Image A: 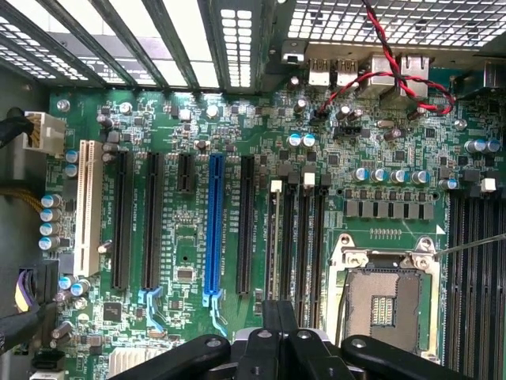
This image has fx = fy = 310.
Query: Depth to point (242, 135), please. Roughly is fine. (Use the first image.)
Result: Around 21 centimetres.
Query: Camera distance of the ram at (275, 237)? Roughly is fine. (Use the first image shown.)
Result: Around 21 centimetres.
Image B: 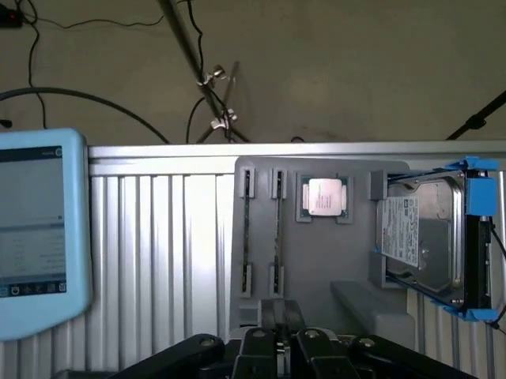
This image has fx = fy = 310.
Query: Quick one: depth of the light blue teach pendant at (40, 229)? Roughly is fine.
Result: Around 34 centimetres.
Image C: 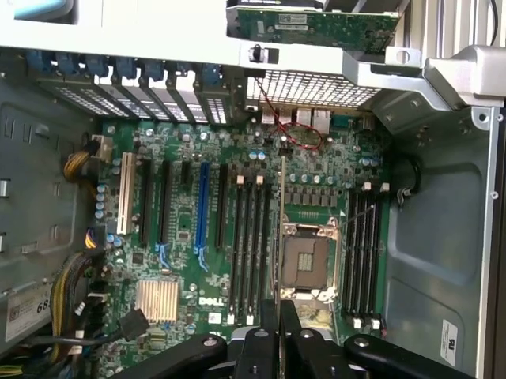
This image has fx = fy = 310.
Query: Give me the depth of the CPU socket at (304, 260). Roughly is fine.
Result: Around 34 centimetres.
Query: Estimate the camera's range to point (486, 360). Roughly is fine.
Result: Around 20 centimetres.
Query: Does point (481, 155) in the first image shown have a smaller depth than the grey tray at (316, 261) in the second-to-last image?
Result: Yes.
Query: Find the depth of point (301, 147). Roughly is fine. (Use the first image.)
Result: Around 21 centimetres.
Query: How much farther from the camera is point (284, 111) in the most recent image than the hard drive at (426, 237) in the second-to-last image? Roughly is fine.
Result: 8 centimetres.
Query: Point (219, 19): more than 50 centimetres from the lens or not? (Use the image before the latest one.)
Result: Yes.
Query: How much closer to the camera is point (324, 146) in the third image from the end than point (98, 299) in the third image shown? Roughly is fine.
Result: 11 centimetres.
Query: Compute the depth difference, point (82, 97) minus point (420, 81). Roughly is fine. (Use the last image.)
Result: Around 5 centimetres.
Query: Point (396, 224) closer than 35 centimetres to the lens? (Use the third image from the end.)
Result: Yes.
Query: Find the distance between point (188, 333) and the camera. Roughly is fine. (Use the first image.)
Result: Around 21 centimetres.
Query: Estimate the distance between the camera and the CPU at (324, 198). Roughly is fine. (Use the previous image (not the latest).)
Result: Around 35 centimetres.
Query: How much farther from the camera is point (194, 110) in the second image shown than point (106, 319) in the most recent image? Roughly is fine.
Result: 89 centimetres.
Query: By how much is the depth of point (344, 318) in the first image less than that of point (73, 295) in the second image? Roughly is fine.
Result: 13 centimetres.
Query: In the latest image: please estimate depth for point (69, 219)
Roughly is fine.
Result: Around 30 centimetres.
